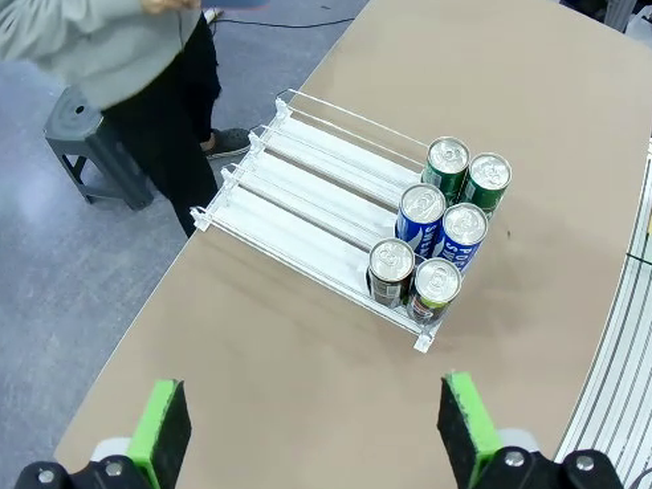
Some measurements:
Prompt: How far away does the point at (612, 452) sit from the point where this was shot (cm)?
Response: 63.1 cm

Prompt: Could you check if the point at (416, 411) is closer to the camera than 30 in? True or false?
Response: true

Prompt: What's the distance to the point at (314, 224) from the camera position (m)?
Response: 0.680 m

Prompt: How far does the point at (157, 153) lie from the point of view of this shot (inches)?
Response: 39.9 in

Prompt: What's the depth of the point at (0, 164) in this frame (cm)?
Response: 190.4 cm

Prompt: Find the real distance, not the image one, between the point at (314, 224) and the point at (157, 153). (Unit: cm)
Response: 52.3 cm

